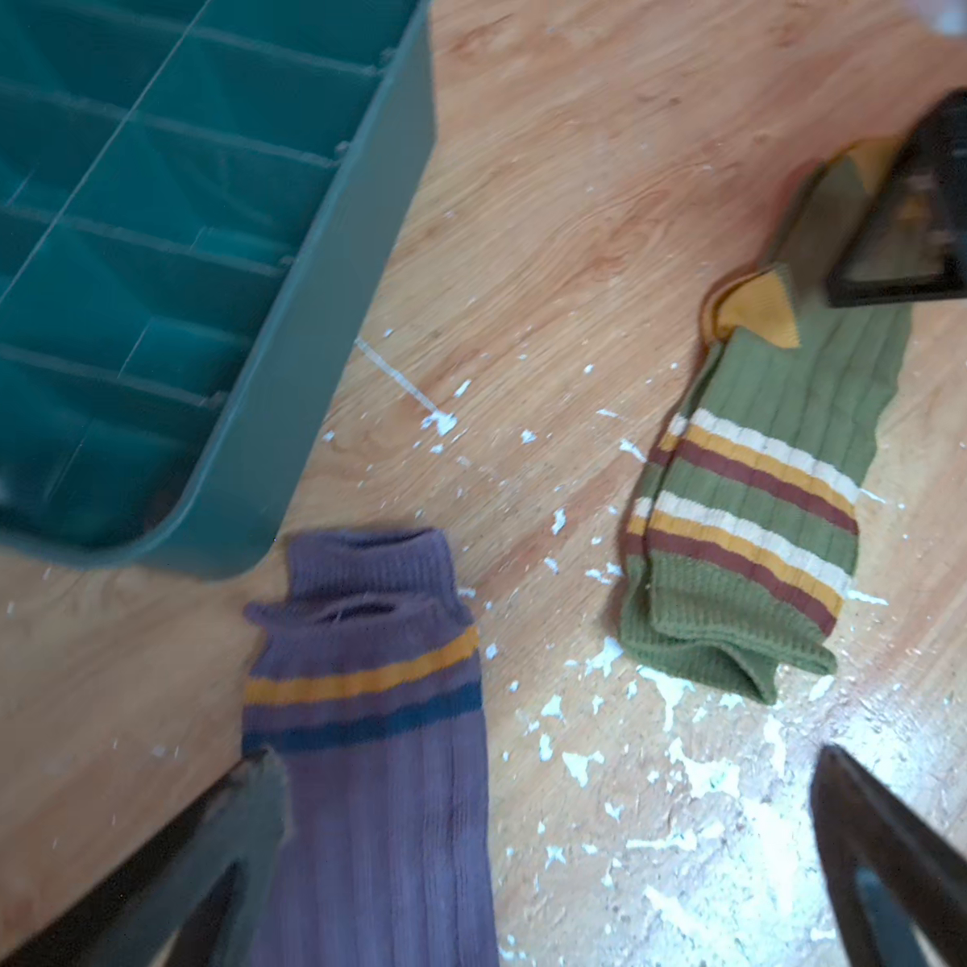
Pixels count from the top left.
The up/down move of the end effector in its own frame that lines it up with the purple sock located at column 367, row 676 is 87 millimeters down.
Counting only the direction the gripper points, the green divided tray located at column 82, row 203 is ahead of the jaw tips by 198 millimeters.
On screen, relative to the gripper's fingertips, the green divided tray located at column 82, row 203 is higher.
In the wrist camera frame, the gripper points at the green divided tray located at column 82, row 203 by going up.
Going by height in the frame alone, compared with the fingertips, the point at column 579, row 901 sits lower.
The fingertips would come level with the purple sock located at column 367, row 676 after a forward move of 106 millimeters.
